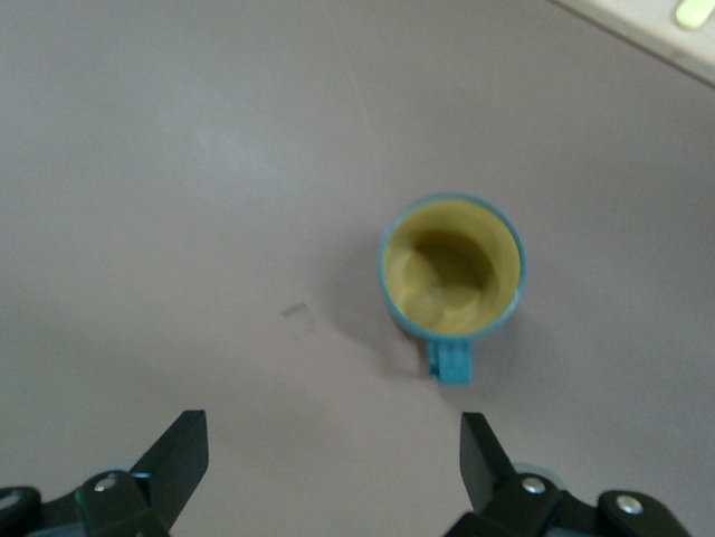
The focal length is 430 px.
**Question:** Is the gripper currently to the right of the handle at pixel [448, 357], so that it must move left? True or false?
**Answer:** false

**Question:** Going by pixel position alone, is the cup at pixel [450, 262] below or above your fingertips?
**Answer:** above

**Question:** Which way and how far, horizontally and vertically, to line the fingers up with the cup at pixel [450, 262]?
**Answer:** 79 millimeters right, 55 millimeters up

